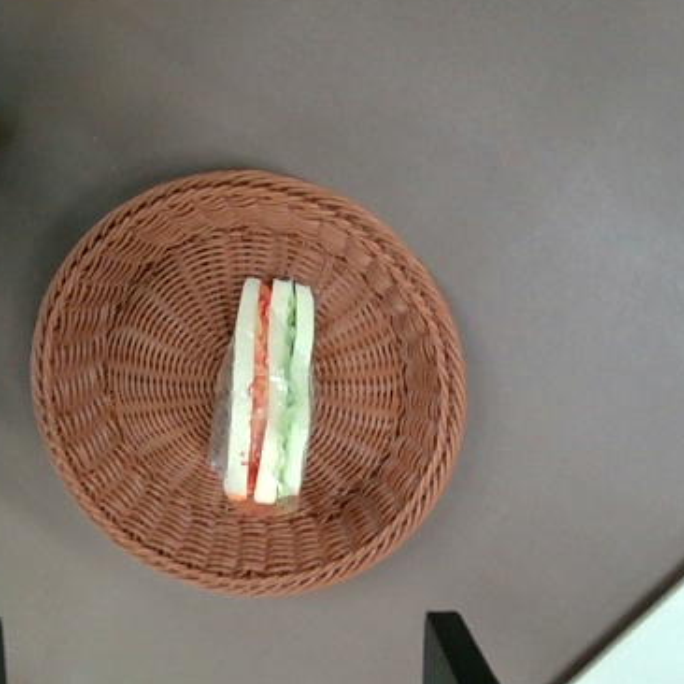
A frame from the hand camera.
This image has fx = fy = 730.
To line up with the round reddish-brown wicker basket at pixel (x=99, y=470), the gripper should sidestep left.
Moving the round reddish-brown wicker basket at pixel (x=99, y=470) over to the sandwich at pixel (x=268, y=397) requires a horizontal shift in the frame to the right.
